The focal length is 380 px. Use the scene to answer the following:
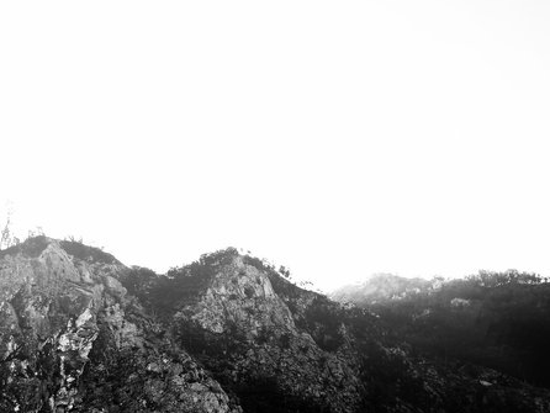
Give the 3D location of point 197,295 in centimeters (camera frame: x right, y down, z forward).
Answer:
(-479, 566, 2434)

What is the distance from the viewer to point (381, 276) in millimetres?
54908

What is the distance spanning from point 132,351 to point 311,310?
42.2ft

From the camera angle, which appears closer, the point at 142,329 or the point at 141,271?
the point at 142,329

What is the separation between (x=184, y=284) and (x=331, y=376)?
1152cm

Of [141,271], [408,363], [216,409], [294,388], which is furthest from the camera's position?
[141,271]

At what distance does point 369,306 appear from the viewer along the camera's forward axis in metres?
35.8

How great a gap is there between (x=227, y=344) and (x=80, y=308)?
25.5ft

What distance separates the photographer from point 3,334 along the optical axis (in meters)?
17.5

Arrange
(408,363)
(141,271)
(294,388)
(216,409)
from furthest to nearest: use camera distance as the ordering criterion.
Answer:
(141,271) → (408,363) → (294,388) → (216,409)

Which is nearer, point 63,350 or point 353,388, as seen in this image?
point 63,350

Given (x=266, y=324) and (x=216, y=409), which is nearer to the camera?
(x=216, y=409)

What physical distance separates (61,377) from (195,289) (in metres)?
9.73

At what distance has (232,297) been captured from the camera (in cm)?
2478

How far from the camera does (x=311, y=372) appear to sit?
20958 millimetres

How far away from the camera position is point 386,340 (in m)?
25.6

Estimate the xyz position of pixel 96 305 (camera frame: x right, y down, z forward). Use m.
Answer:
(-9.13, 5.16, 20.25)

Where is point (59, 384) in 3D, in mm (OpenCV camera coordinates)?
(-8889, 7427, 16280)

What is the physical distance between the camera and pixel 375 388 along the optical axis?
2109 centimetres

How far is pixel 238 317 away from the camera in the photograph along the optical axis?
77.7 feet

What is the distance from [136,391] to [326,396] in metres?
9.38

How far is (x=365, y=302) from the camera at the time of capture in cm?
4219

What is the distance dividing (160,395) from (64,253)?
11.7 meters
